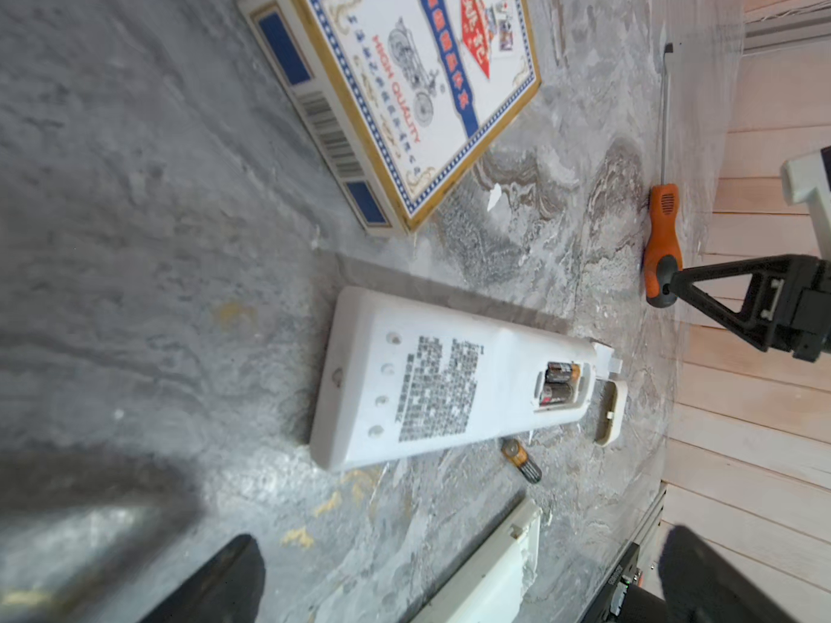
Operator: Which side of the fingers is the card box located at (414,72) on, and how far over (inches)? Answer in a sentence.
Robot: In the left-right direction, the card box located at (414,72) is displaced from the claw by 0.4 in to the left.
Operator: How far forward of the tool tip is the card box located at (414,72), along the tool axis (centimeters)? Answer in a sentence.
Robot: Depth-wise, along the approach, the card box located at (414,72) lies in front of the fingers by 6.2 cm.
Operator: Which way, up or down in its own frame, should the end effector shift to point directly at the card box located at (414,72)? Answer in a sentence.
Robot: To aim directly at the card box located at (414,72), the end effector must shift, in its own frame, up.
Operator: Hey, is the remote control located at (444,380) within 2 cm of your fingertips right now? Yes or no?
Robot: no
